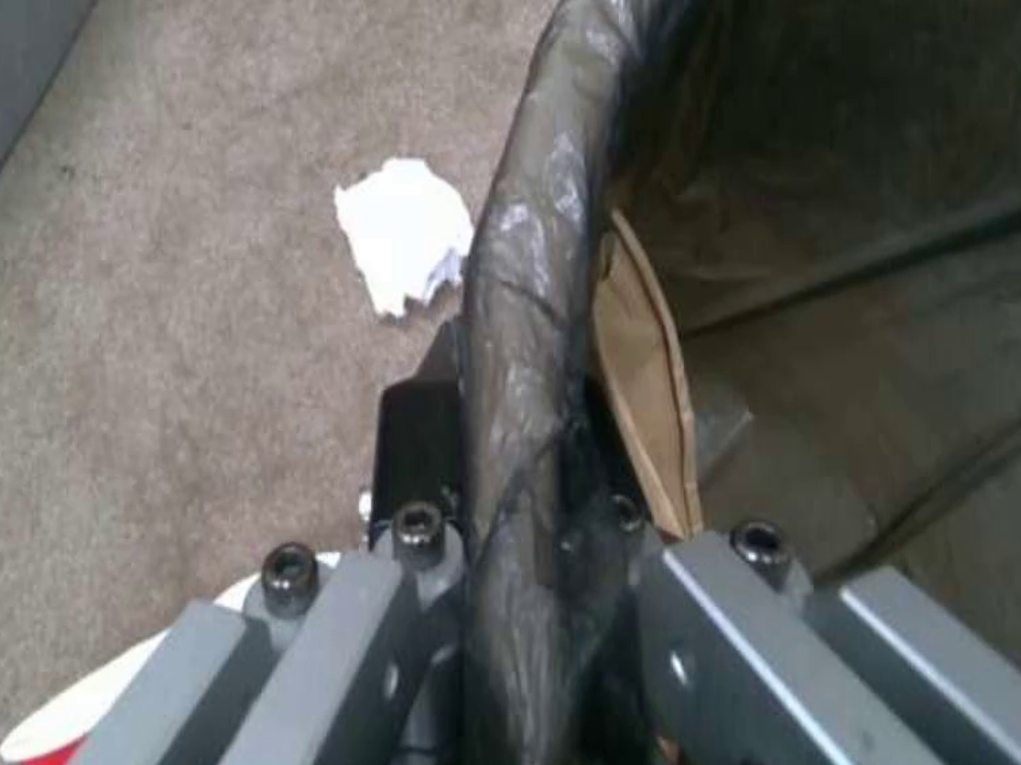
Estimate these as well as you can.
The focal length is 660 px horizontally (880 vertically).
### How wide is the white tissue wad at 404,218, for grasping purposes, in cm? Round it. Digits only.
9

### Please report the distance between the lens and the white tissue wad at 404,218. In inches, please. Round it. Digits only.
20

